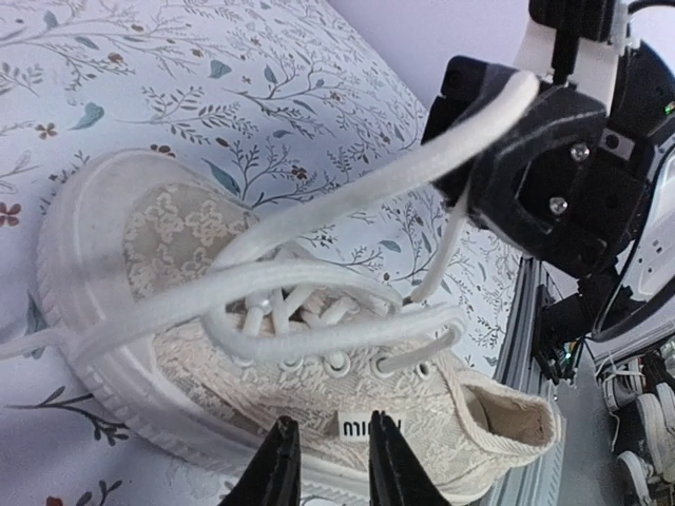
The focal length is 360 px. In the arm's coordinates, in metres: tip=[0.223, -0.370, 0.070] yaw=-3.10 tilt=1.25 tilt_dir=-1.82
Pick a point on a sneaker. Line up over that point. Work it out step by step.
Sneaker: pixel (195, 376)
Spot straight below the gripper: (305, 436)
Gap right in the picture ≈ -0.038 m
Gap up in the picture ≈ 0.012 m
Picture right, in the arm's axes = (cos(yaw), sin(yaw)) = (cos(-3.10), sin(-3.10)) = (-0.999, -0.042)
Picture up, in the arm's axes = (-sin(yaw), cos(yaw)) = (0.042, -0.999)
Move = gap right × picture right + gap up × picture up = -0.038 × (-0.999, -0.042) + 0.012 × (0.042, -0.999) = (0.038, -0.010) m
New position = tip + move = (0.223, -0.370) + (0.038, -0.010) = (0.261, -0.380) m
Distance to move = √(0.038² + (-0.010)²) = 0.039 m
Lined up to begin with (within 0.02 m)? 0.039 ≥ 0.02, so no
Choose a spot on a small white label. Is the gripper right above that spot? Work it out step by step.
Small white label: pixel (352, 424)
Spot straight below the gripper: (305, 436)
Gap right in the picture ≈ 0.013 m
Gap up in the picture ≈ 0.004 m
Picture right, in the arm's axes = (cos(yaw), sin(yaw)) = (cos(-3.10), sin(-3.10)) = (-0.999, -0.042)
Picture up, in the arm's axes = (-sin(yaw), cos(yaw)) = (0.042, -0.999)
Move = gap right × picture right + gap up × picture up = 0.013 × (-0.999, -0.042) + 0.004 × (0.042, -0.999) = (-0.013, -0.005) m
New position = tip + move = (0.223, -0.370) + (-0.013, -0.005) = (0.210, -0.375) m
Distance to move = √((-0.013)² + (-0.005)²) = 0.014 m
Lined up (within 0.02 m)? 0.014 < 0.02, so yes
